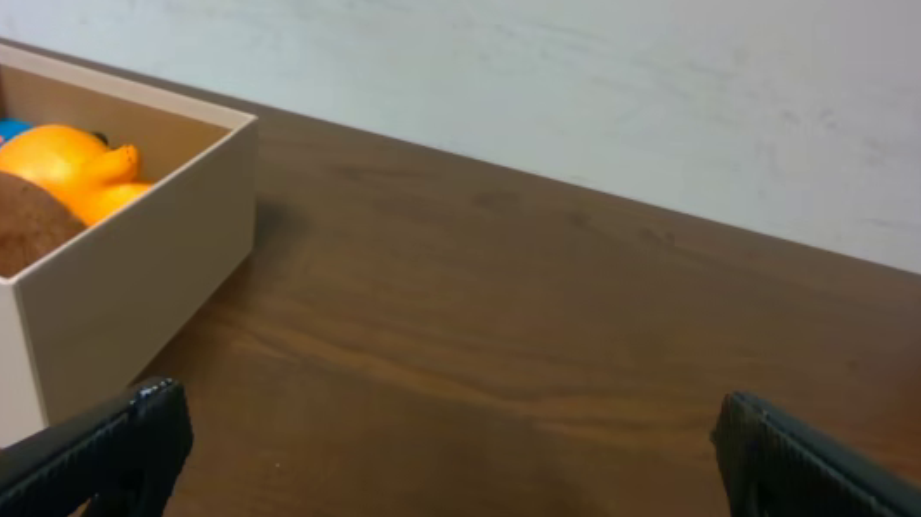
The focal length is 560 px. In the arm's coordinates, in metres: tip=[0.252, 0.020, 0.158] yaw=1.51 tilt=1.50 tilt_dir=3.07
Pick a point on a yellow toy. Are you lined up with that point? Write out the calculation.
Yellow toy: at (58, 155)
Going straight down, the gripper lands: below the image
Error right in the image ≈ -0.211 m
Error up in the image ≈ 0.227 m
Image right, in the arm's axes = (cos(yaw), sin(yaw)) = (cos(1.51), sin(1.51)) = (0.061, 0.998)
Image up, in the arm's axes = (-sin(yaw), cos(yaw)) = (-0.998, 0.061)
Move = error right · image right + error up · image up = -0.211 · (0.061, 0.998) + 0.227 · (-0.998, 0.061) = (-0.239, -0.197) m
Target = tip + move = (0.252, 0.020) + (-0.239, -0.197) = (0.013, -0.177) m
Distance to move = √((-0.239)² + (-0.197)²) = 0.310 m
Lined up (within 0.02 m)? 0.310 ≥ 0.02, so no
